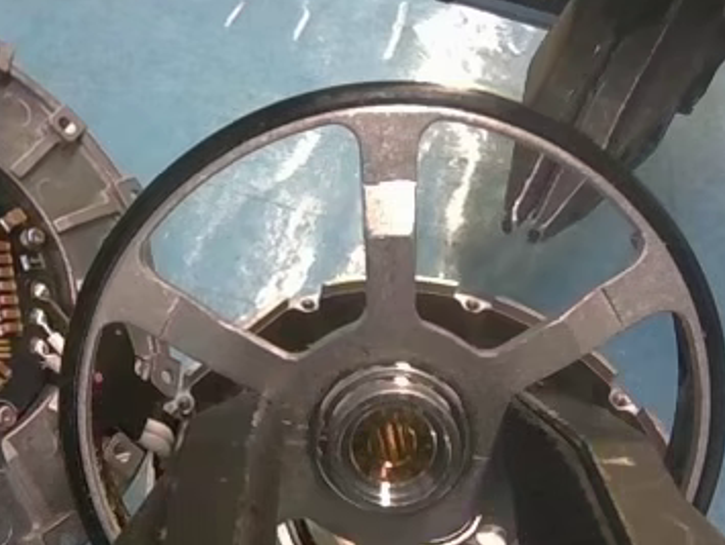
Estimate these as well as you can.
Q1. Depth-wise, which is further back, the spoked rotor at (389, 235) or pixel (323, 186)?
A1. pixel (323, 186)

Q2. Depth reading at pixel (162, 354) in cm?
A2. 13.0

Q3. What's the depth of pixel (56, 19) in this frame in cm?
A3. 27.2

Q4. How far back from the lens is pixel (143, 284) in cm?
A4. 9.3

Q5. Let me know the depth of pixel (148, 294). (Unit: cm)
A5. 9.3

Q6. If you measured from the camera, would pixel (581, 19) or pixel (284, 388) be closer?
A6. pixel (284, 388)

Q7. Measure how far the spoked rotor at (389, 235) and pixel (323, 186) are from each other. (Unit: cm)
A7. 14.4

